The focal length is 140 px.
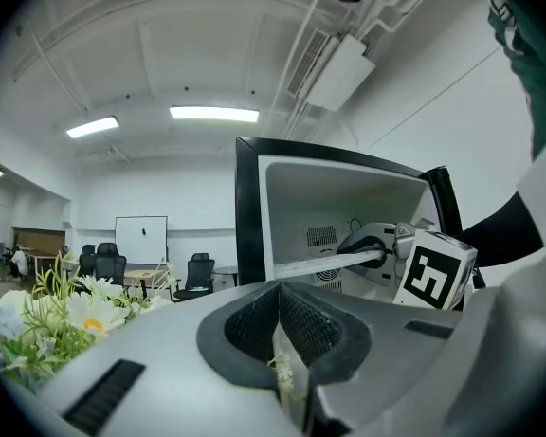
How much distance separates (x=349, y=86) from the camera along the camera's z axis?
1.254 meters

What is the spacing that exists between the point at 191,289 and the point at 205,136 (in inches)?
111.78

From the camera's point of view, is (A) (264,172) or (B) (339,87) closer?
(A) (264,172)

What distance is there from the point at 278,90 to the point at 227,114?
0.735 meters

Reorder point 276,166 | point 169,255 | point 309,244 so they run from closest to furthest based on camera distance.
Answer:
point 276,166, point 309,244, point 169,255

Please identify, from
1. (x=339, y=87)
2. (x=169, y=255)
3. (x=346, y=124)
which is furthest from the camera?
(x=169, y=255)

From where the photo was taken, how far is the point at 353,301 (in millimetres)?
73

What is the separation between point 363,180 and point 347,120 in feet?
7.720

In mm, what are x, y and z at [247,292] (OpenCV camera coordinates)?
(-17, 50, 91)

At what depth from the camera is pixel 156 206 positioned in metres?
2.499

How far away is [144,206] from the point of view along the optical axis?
2.420m

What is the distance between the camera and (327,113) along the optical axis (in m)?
2.013

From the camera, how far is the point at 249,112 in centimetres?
163.5

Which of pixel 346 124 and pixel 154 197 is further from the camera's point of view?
pixel 154 197

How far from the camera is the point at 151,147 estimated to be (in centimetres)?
228.2

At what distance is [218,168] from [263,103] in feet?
5.325

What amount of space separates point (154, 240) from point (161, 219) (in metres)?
0.410

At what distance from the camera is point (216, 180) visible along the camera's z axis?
2884 mm

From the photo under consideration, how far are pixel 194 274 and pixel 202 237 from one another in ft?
2.451

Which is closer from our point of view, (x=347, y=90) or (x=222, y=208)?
(x=347, y=90)

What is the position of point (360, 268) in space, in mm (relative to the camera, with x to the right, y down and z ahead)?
(141, 83, 204)

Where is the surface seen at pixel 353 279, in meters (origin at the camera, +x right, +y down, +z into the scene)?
(0.211, 0.163, 0.336)

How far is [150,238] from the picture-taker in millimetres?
2218
